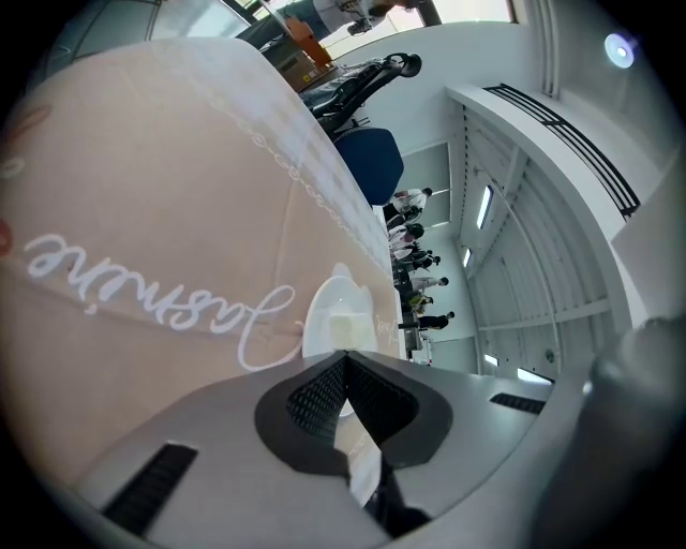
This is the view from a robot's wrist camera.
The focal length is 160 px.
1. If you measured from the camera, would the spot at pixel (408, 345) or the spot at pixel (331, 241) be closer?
the spot at pixel (331, 241)
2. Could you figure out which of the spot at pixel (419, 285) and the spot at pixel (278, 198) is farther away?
the spot at pixel (419, 285)
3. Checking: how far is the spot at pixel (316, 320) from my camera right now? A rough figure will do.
0.14 meters
